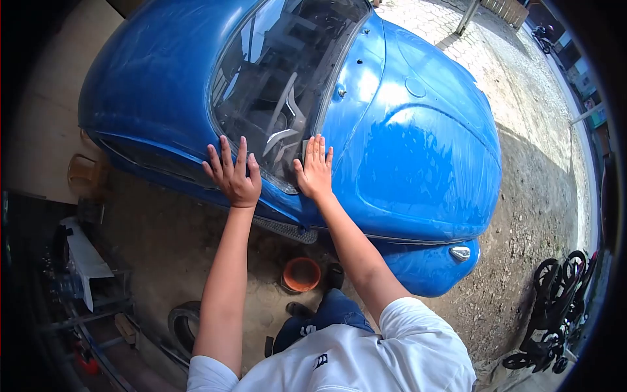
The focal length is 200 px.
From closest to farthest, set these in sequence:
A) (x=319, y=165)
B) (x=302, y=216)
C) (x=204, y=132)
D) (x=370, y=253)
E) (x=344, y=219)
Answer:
(x=204, y=132) → (x=370, y=253) → (x=344, y=219) → (x=319, y=165) → (x=302, y=216)

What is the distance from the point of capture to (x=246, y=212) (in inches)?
16.63

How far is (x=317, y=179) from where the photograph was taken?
21.27 inches

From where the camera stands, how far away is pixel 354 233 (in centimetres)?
46.6

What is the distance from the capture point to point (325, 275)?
140.6cm

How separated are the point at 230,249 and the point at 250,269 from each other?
124.0 centimetres

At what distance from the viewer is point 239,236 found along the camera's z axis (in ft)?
1.280

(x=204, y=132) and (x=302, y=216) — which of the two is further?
(x=302, y=216)

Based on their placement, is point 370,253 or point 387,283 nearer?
point 387,283

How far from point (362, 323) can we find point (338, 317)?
0.312ft

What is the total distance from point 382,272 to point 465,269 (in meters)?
0.776

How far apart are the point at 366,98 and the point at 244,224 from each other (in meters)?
0.528

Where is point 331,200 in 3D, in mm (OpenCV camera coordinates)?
(52, -8, 525)

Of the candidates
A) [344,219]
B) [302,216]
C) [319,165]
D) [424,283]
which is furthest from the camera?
[424,283]

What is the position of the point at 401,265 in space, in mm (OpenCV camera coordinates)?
(386, 263, 772)

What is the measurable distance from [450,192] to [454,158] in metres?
0.130

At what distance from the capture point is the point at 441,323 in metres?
0.217

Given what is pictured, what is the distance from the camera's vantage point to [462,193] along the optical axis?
60.8 cm

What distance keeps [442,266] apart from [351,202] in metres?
0.549

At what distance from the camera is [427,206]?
1.995 feet

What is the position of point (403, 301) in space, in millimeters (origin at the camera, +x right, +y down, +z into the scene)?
(158, 169, 291)

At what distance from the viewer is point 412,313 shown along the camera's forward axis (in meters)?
0.257
